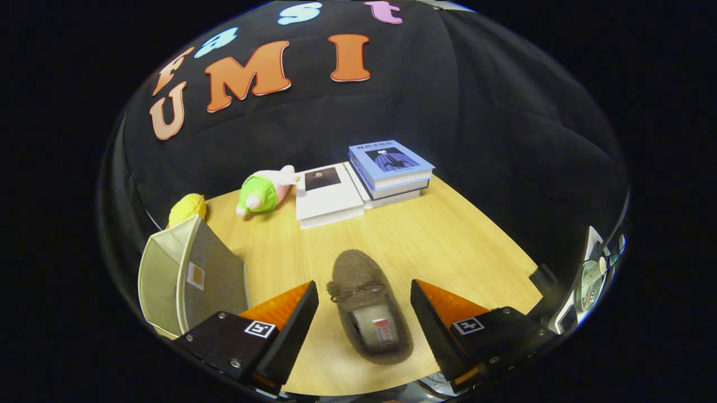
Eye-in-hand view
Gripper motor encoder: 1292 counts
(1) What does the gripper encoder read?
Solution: The gripper motor encoder reads 1292 counts.
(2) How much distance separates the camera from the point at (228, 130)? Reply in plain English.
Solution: The camera is 52.3 cm from the point at (228, 130).
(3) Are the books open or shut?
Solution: The books are shut.
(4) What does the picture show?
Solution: A fisheye view of a two-fingered gripper over a brown shoe on a wooden table, with books, soft-looking colourful items and a beige box nearby, and colourful letters on a black cloth behind.
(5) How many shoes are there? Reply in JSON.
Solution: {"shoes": 1}
